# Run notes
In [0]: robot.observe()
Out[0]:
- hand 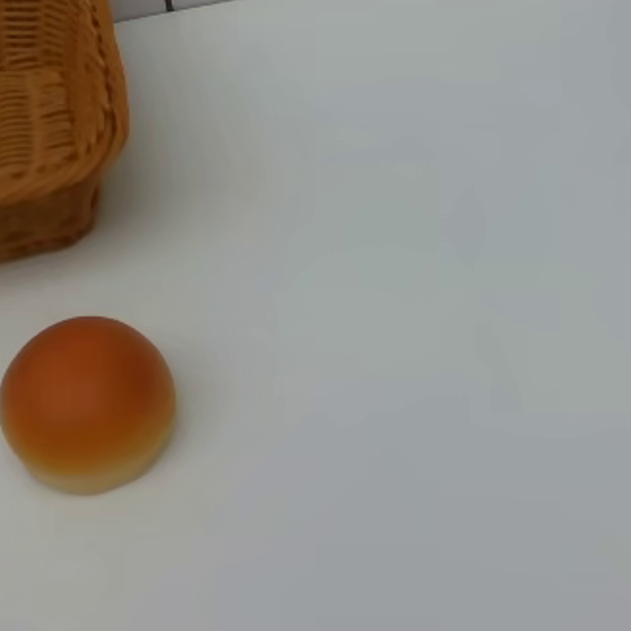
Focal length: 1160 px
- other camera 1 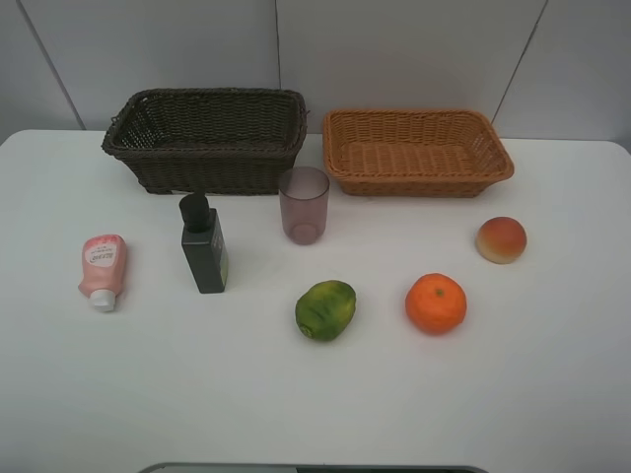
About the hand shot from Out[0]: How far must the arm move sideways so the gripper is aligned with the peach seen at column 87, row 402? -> left 3.4 inches
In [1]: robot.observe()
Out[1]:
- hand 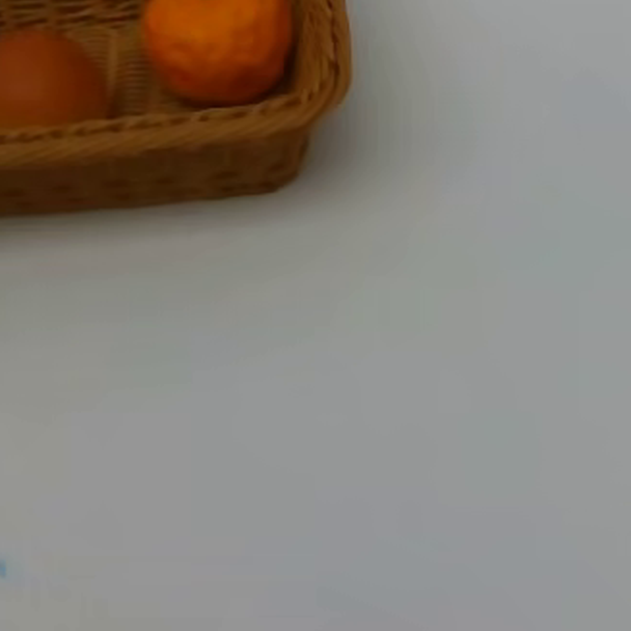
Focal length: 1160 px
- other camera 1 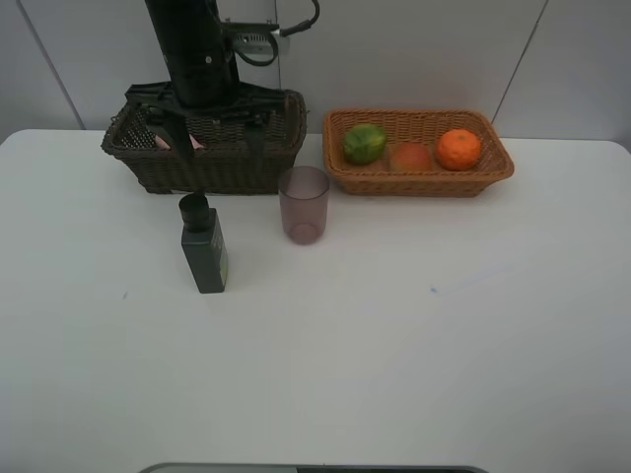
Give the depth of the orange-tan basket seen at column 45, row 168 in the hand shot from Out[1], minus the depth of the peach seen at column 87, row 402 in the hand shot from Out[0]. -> 3.6 inches
